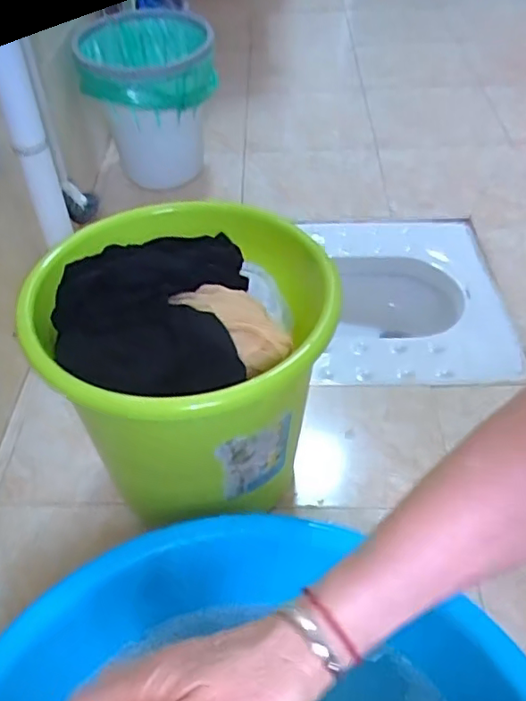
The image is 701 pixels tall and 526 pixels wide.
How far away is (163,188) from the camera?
1282 mm

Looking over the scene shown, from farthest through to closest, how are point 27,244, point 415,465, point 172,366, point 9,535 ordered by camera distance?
point 27,244 > point 415,465 > point 9,535 > point 172,366

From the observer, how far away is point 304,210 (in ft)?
4.33

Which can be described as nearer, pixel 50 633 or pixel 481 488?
pixel 481 488

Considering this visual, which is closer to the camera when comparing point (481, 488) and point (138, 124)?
point (481, 488)

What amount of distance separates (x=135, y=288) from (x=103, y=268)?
0.05 meters

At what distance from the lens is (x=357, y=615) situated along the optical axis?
11.31 inches

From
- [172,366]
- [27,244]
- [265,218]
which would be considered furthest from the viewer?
[27,244]

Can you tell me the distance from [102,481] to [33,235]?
409mm

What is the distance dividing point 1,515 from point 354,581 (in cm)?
60.5

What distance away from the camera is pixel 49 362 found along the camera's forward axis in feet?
1.74

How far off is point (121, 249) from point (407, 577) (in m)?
0.47

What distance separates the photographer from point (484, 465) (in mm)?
295

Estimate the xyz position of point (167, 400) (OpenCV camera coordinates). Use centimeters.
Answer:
(-8.0, 4.2, 50.3)

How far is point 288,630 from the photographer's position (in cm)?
29.1

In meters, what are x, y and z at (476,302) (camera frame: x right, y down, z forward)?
(0.359, -0.080, 1.030)

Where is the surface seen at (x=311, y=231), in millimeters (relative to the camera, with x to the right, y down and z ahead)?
(92, -228, 1165)

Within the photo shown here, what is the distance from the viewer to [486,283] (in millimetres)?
1068

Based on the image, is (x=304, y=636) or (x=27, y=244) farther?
(x=27, y=244)

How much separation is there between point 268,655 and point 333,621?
0.04m

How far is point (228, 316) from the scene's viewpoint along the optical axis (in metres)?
0.59

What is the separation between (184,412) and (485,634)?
29.9 centimetres

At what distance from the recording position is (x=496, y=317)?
1018mm
